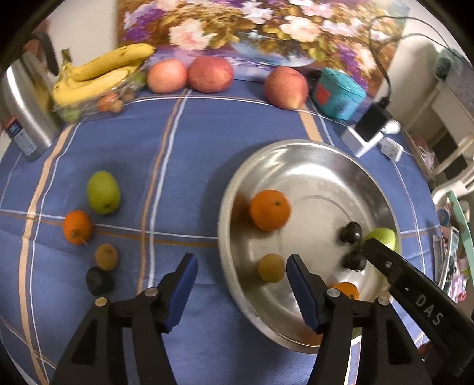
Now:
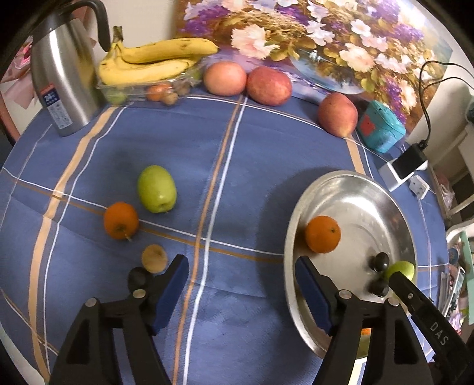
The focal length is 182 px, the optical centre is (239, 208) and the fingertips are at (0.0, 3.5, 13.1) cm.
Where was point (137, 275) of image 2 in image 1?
[93, 274]
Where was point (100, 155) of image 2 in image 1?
[61, 171]
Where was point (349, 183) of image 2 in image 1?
[299, 153]
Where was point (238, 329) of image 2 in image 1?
[191, 319]
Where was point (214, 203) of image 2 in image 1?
[155, 196]
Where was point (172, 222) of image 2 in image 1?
[120, 221]
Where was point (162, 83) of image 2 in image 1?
[107, 93]
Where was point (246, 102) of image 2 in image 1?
[188, 94]
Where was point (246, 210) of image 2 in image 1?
[186, 197]
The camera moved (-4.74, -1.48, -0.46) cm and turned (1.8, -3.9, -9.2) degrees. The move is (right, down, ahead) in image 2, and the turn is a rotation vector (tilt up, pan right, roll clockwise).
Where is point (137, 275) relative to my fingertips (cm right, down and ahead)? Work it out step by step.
In image 1: (93, 274)
Lens distortion: too large to triangulate
Depth by eye ~ 12.9 cm
Right of the camera ~ -8.7 cm
Down from the camera ~ 5.7 cm
From the fingertips = (right, down, depth) - fingertips = (-8.7, 5.7, 12.9) - (0.0, 3.5, 13.1) = (-8.7, 2.2, -0.2) cm
Between the fingers? no
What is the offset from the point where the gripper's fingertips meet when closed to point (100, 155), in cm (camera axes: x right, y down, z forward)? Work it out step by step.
In image 1: (61, 171)
Lens distortion: too large to triangulate
Depth by eye ~ 19.0 cm
Right of the camera ~ -19.3 cm
Down from the camera ~ -7.4 cm
From the fingertips = (right, down, depth) - fingertips = (-19.3, -7.4, 19.0) - (0.0, 3.5, 13.1) = (-19.3, -10.9, 5.9) cm
Between the fingers? no
